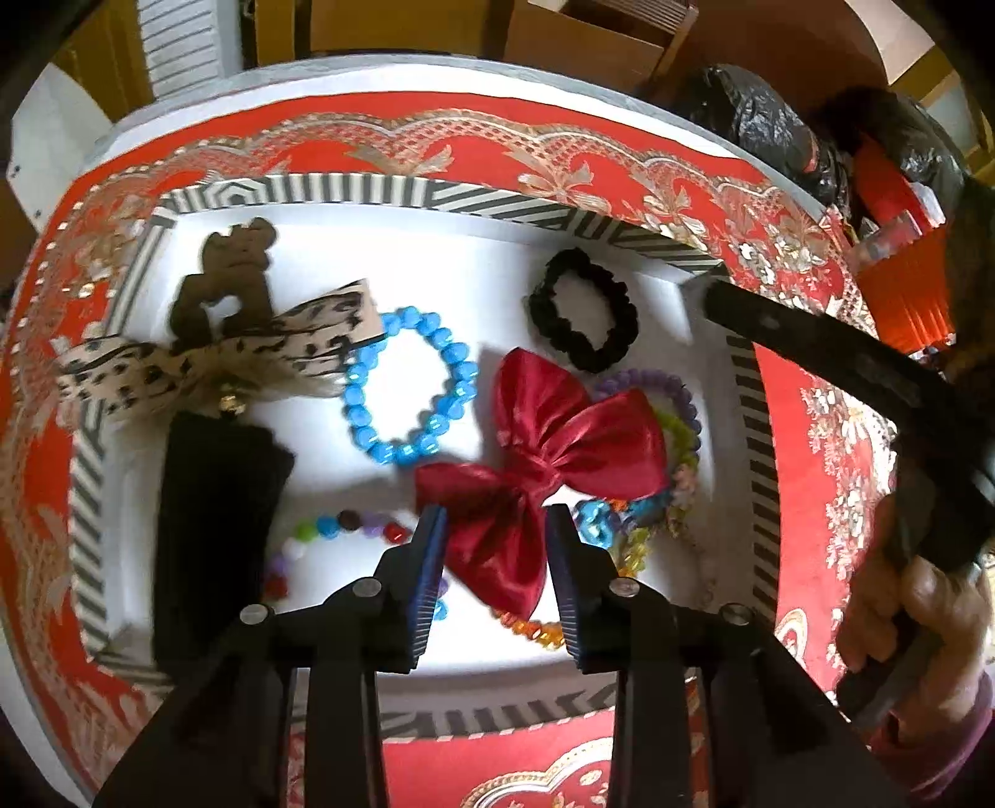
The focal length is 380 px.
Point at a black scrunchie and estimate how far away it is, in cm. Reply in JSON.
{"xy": [554, 326], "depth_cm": 17.5}
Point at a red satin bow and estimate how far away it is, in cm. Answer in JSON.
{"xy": [606, 450], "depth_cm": 15.1}
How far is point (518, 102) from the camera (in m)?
0.250
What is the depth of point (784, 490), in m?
0.216
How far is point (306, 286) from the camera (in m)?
0.158
